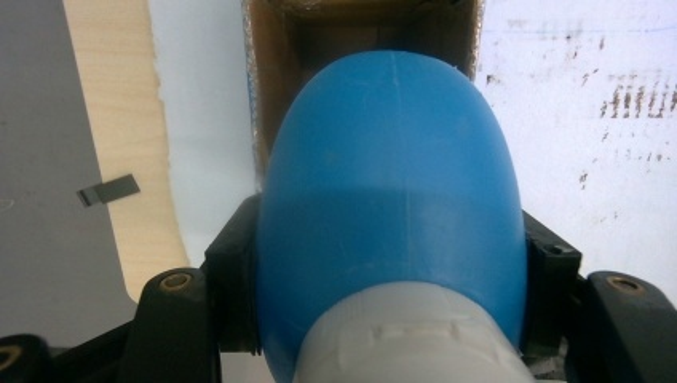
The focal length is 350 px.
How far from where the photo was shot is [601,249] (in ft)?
1.229

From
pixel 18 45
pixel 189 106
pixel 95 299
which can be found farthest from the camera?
pixel 95 299

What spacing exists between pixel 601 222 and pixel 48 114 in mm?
1243

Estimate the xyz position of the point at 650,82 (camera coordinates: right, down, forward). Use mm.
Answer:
(292, -103, 322)

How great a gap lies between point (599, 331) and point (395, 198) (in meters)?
0.043

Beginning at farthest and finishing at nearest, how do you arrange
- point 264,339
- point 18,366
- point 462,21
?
point 462,21 → point 264,339 → point 18,366

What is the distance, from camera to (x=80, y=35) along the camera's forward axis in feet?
1.049

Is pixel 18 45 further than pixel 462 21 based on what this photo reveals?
Yes

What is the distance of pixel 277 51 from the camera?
7.75 inches

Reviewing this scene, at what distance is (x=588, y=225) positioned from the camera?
365mm

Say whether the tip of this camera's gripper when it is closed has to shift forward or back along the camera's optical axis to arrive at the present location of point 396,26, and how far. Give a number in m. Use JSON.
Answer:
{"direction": "forward", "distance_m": 0.179}

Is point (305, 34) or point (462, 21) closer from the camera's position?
point (462, 21)

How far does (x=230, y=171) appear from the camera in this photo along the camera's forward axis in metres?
0.347

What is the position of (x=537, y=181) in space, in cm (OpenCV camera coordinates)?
(20.1, -1.1, 35.0)

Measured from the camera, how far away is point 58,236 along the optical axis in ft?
3.460

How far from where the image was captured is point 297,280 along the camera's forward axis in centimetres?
6.8

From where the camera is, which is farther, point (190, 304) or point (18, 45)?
point (18, 45)

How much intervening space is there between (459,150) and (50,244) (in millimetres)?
1363

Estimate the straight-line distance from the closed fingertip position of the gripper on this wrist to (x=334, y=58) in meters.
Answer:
0.234

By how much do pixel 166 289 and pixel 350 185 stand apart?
0.041 m

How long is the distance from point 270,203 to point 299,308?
24 mm

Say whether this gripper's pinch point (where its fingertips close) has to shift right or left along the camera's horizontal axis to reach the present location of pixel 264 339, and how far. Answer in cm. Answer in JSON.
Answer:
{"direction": "left", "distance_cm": 2.6}

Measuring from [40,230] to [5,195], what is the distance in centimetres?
13.3

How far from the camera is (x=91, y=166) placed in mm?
983

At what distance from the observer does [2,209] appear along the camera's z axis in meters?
1.024

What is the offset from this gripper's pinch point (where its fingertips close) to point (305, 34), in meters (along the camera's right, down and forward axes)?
(-0.039, -0.145, 0.188)

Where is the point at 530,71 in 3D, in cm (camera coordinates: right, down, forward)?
(17.7, -11.1, 31.7)
